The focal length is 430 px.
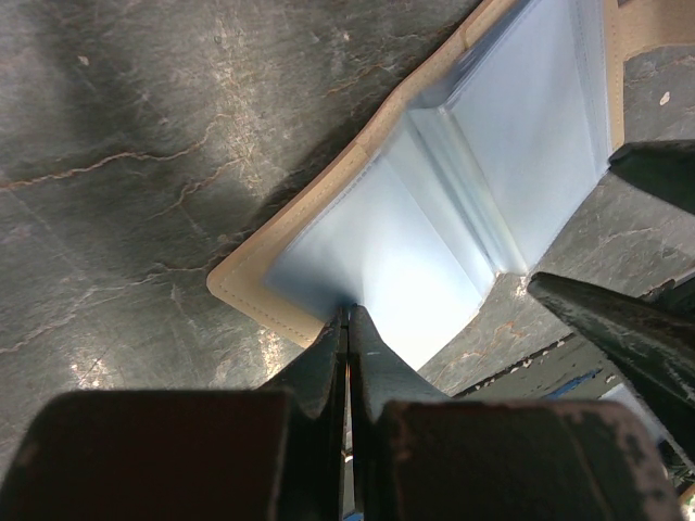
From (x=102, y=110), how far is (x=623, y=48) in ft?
0.574

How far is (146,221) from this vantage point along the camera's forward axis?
0.103 metres

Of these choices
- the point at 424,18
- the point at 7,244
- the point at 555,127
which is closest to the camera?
the point at 7,244

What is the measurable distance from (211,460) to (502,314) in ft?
0.677

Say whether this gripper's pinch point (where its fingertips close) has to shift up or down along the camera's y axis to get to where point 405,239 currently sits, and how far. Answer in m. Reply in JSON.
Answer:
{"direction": "up", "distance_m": 0.027}

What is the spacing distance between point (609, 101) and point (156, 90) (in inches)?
6.62

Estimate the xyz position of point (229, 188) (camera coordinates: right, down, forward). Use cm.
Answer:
(-3.2, -1.9, 10.9)

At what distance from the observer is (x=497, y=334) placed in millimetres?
227

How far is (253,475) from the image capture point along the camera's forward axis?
0.105 feet

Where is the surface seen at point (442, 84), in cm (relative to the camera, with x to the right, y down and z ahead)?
(2.6, -5.2, 12.3)

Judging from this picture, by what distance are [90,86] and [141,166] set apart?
0.73 inches

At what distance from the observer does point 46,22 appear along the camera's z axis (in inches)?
2.99

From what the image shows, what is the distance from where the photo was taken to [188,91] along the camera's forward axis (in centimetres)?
9.3

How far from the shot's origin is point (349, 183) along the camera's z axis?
123mm

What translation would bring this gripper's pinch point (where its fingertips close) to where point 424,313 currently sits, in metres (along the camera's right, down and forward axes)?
(0.030, 0.001, 0.021)

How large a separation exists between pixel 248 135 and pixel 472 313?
127 mm

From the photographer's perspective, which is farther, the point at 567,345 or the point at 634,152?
the point at 567,345

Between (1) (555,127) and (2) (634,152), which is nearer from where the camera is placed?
(2) (634,152)

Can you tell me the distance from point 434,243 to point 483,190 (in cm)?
2.5

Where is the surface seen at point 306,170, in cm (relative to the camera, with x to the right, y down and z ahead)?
(-1.3, -2.5, 11.8)

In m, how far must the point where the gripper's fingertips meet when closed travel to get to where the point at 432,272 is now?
0.037

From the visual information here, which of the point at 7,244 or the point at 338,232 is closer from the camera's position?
the point at 7,244

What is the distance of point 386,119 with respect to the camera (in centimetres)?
12.1

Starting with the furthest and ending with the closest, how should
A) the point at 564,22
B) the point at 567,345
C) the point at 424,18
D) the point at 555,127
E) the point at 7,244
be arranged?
the point at 567,345, the point at 555,127, the point at 564,22, the point at 424,18, the point at 7,244

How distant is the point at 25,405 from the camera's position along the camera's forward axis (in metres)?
0.110

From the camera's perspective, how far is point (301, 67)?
103 millimetres

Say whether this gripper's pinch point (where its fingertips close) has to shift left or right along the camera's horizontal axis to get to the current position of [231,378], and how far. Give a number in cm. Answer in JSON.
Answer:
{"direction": "left", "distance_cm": 3.9}
